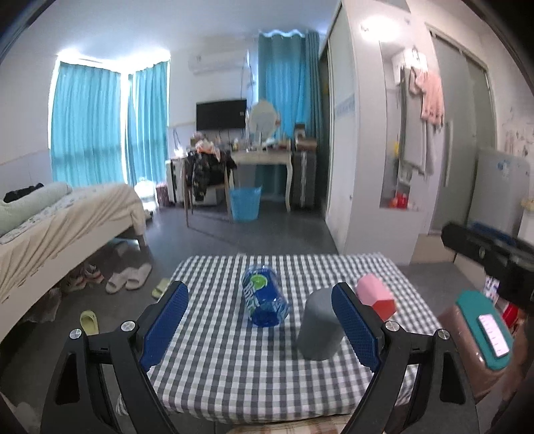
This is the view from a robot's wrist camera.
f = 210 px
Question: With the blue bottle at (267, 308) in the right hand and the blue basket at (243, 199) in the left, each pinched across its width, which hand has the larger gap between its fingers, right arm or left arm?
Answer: left arm

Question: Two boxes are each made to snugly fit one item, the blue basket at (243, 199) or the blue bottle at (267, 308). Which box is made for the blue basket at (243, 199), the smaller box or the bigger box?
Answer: the bigger box

